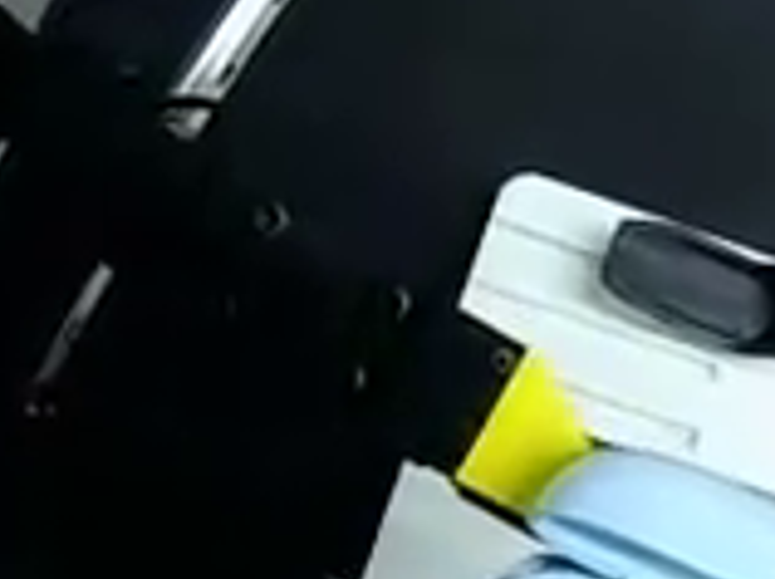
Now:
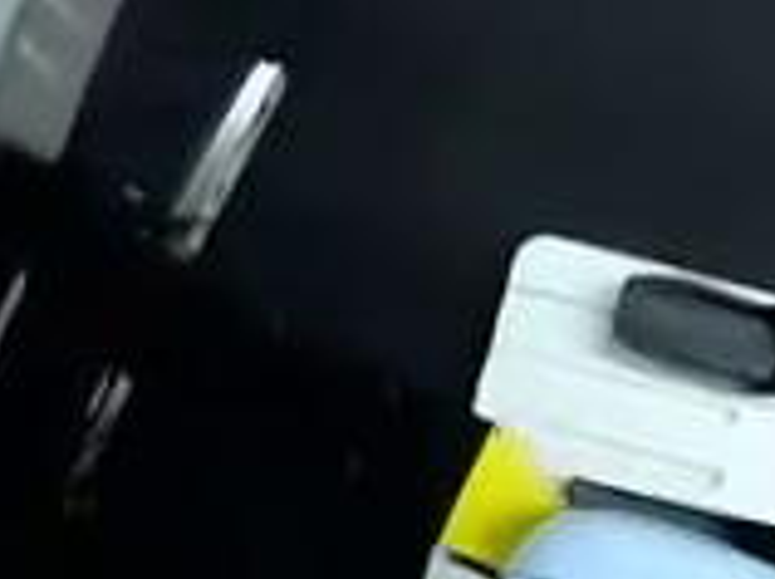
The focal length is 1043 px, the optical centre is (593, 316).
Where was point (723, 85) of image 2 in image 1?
[726, 38]
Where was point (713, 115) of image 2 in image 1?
[714, 66]
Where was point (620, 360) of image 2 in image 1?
[604, 307]
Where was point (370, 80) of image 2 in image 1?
out of view
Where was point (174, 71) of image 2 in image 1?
out of view
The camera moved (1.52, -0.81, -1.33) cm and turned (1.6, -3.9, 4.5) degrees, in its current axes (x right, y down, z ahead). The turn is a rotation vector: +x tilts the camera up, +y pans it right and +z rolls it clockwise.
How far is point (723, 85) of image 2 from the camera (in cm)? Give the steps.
Match in image 1: (726, 38)
Lens distortion: too large to triangulate
Depth by eye: about 33.7 cm
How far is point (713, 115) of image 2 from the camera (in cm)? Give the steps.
Match in image 1: (714, 66)
Lens distortion: small
Without the rotation = (714, 66) rotated by (-1.6, 3.9, -4.5) degrees = (767, 83)
Disparity in x = 767 - 713 = 54 px
Pixels from centre = 767 - 593 = 174 px
Depth = (focal length * move right - pixels from centre * move ahead) / disparity = (1043 * 1.52 - 174 * (-1.33)) / 54 = (1585.36 - (-231.42)) / 54 = 1816.78 / 54 = 33.6 cm
